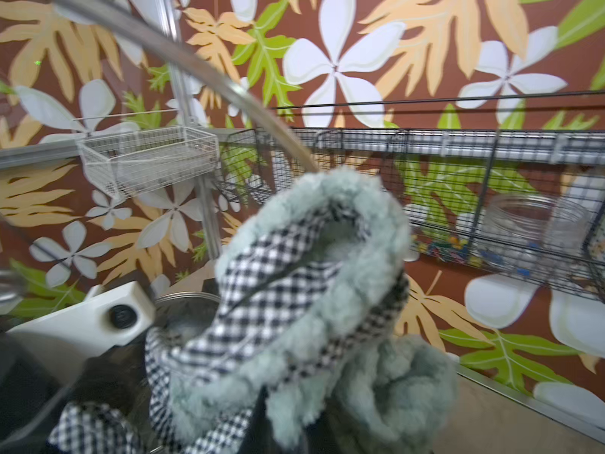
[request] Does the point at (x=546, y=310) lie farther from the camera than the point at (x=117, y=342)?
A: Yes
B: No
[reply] A
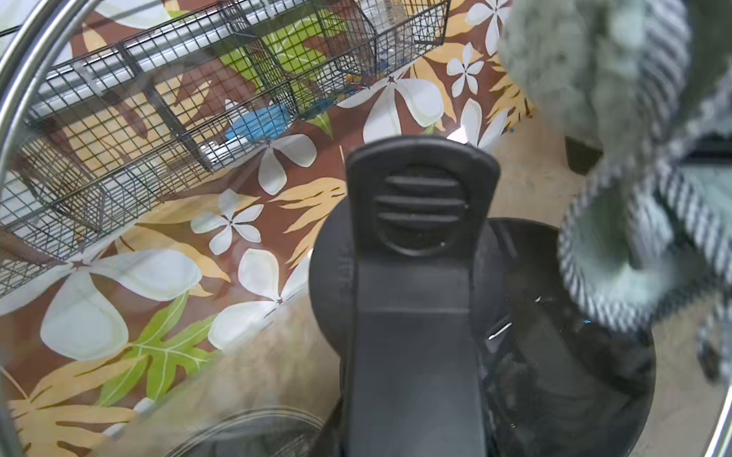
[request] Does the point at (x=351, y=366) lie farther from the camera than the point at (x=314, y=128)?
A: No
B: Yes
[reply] A
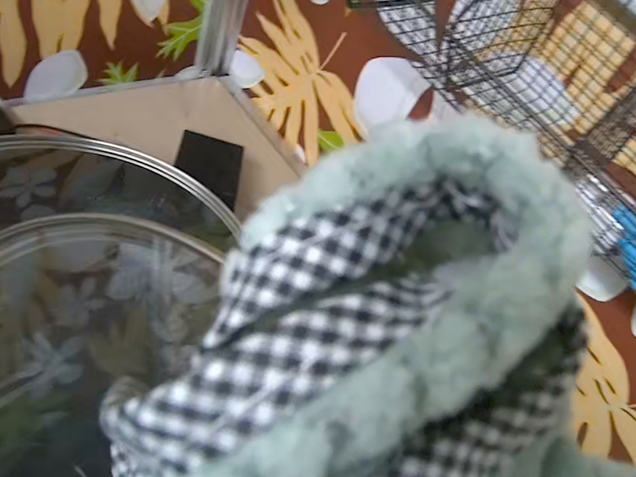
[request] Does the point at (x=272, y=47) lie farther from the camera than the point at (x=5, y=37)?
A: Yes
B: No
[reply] A
